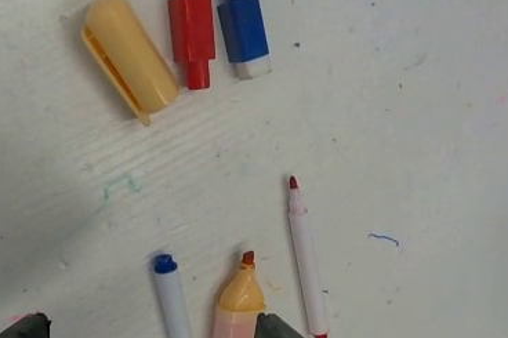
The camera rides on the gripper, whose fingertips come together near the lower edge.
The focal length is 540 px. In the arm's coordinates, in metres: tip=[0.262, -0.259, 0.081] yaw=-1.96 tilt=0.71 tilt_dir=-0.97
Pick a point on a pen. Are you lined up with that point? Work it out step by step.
Pen: at (167, 280)
Going straight down, the gripper lands at: (83, 251)
Gap right in the image: about 0.033 m
Gap up in the image: about -0.015 m
Image right, in the arm's axes = (cos(yaw), sin(yaw)) = (cos(-1.96), sin(-1.96)) = (-0.379, -0.925)
Image up, in the arm's axes = (-sin(yaw), cos(yaw)) = (0.925, -0.379)
Move = gap right * image right + gap up * image up = 0.033 * (-0.379, -0.925) + (-0.015) * (0.925, -0.379) = (-0.026, -0.025) m
Goal = tip + move = (0.262, -0.259) + (-0.026, -0.025) = (0.236, -0.284) m
Length of the move = sqrt((-0.026)^2 + (-0.025)^2) = 0.036 m
Lined up (within 0.02 m)? 0.036 >= 0.02, so no
